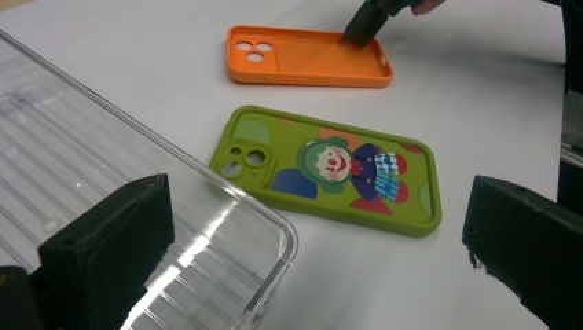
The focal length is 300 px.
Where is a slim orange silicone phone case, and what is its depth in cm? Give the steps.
Pixel: (275, 55)
Edge pixels: (228, 53), (386, 59)
Size in the image = sqrt((386 - 228)^2 + (59 - 53)^2) = 158 px
Physical size ≈ 15.4 cm
Distance = focal length * physical size / size in the image = 300 * 15.4 / 158 = 29.2 cm
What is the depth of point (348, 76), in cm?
26.6
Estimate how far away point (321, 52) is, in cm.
29.9
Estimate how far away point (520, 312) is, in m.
0.167
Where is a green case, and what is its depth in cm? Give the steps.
Pixel: (334, 171)
Edge pixels: (217, 146), (437, 193)
Size in the image = sqrt((437 - 217)^2 + (193 - 146)^2) = 225 px
Physical size ≈ 14.9 cm
Distance = focal length * physical size / size in the image = 300 * 14.9 / 225 = 19.9 cm
